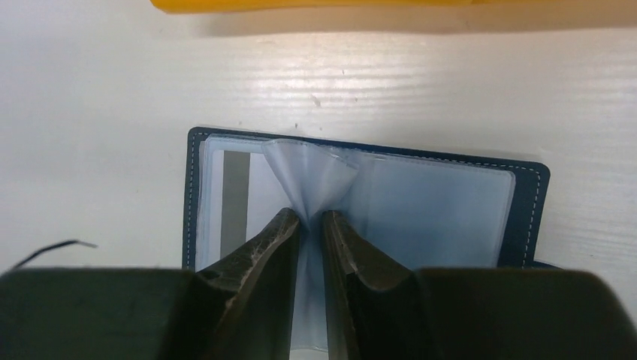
Now find how far pixel column 90, row 49 is from pixel column 89, row 73. Answer in inches. Return JSON.

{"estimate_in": 0.5}

Estimate depth: pixel column 327, row 271. Answer in inches. Return JSON.

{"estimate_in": 5.0}

how far away is pixel column 89, row 73 from the camera in this shot
Answer in inches. Return JSON.

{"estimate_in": 6.8}

What's the camera's distance to pixel column 438, row 139 (inches)? Return JSON.

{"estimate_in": 5.6}

1 in: is pixel column 263, row 330 farther than that from the camera? Return JSON.

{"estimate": true}

distance camera pixel column 90, row 49
Answer in inches. Return JSON.

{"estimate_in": 6.7}

